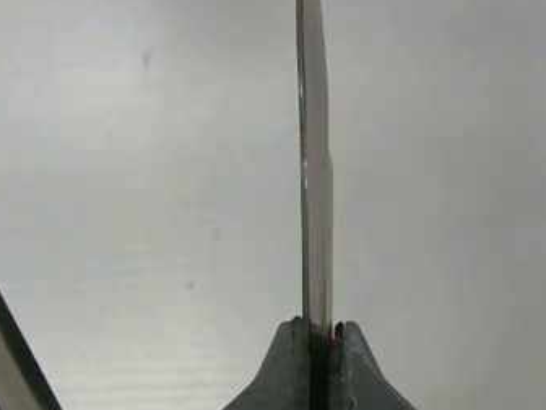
[request] Determine whether the spot at pixel (499, 163) is located at a distance greater than 4 inches from the camera. True or false?
[reply] true
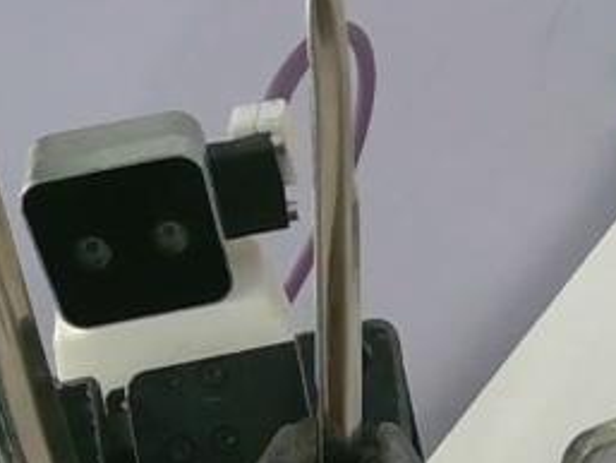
[request] Determine whether the spot at pixel (252, 365) is located at a distance greater than 17 inches from the camera. True or false?
[reply] false
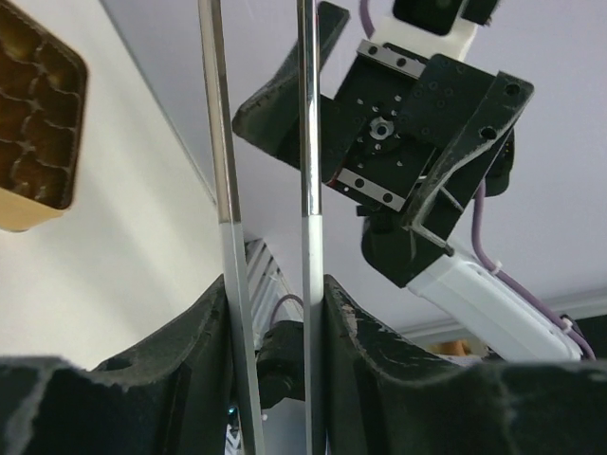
[request] Determine whether the spot at pixel (327, 172) is located at a distance greater than 15 inches from the camera. True or false?
[reply] false
